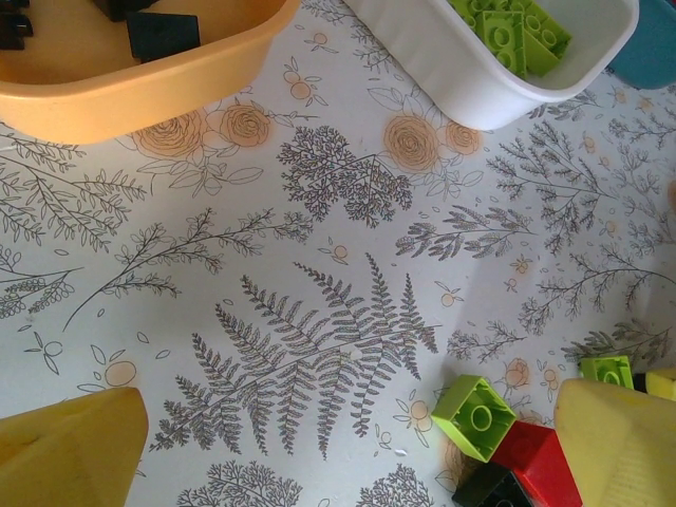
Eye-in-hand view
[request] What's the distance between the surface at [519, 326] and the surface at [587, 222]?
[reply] 10.7 cm.
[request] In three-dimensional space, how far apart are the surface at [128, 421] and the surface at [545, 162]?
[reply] 31.1 cm.
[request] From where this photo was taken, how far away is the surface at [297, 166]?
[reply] 23.9 cm.
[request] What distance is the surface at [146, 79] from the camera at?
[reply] 15.6 cm.
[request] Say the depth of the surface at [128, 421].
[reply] 8.8 cm.
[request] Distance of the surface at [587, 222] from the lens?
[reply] 30.5 cm.
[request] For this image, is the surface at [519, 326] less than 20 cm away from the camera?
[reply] No.
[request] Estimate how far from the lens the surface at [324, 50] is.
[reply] 26.2 cm.
